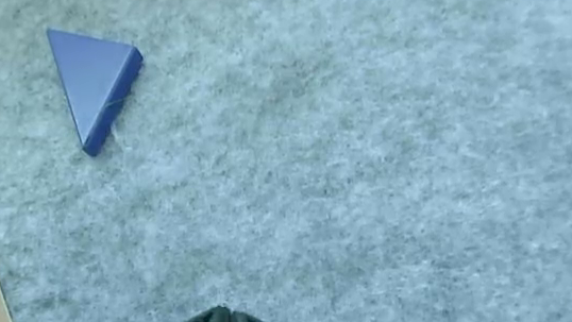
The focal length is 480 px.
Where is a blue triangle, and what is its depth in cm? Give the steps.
Pixel: (97, 68)
Edge pixels: (66, 94), (138, 71)
Size in pixels = sqrt((138 - 66)^2 + (94 - 71)^2) = 76 px
Actual size: about 3.0 cm
Depth = focal length * actual size / size in pixels = 480 * 3.0 / 76 = 18.9 cm
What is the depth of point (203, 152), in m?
0.179
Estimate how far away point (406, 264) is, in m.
0.150
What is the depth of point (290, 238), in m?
0.161
